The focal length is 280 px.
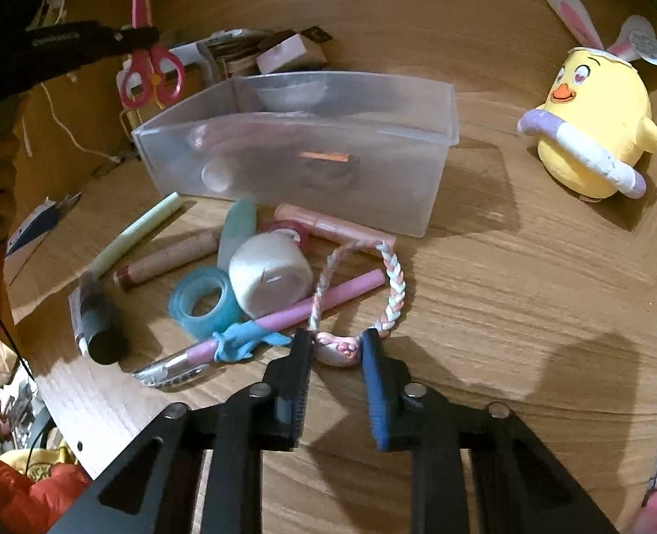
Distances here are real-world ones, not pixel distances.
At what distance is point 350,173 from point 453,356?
115 mm

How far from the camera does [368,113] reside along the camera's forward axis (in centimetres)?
26.0

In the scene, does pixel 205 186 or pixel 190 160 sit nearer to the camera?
pixel 190 160

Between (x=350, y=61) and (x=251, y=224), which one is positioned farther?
(x=350, y=61)

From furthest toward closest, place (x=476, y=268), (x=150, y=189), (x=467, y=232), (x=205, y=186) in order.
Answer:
(x=150, y=189)
(x=205, y=186)
(x=467, y=232)
(x=476, y=268)

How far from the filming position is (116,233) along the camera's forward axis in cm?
21.1

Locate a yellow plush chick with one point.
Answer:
(594, 121)

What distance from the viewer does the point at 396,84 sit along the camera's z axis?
0.224 meters

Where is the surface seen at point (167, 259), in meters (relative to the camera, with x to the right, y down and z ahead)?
(-0.110, -0.005, 0.165)

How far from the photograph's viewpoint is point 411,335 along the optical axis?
131mm

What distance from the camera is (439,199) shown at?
0.659 ft

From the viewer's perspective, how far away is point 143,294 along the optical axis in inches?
6.29

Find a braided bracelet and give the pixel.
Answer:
(395,282)

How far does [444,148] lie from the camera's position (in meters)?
0.121

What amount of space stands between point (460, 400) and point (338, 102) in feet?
0.948

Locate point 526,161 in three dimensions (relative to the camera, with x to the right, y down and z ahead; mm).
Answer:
(233, -125, 247)

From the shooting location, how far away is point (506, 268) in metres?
0.152

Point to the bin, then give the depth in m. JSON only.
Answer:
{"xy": [429, 196], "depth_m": 0.148}

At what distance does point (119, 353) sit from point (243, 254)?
0.328 feet

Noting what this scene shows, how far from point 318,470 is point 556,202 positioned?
0.290 meters
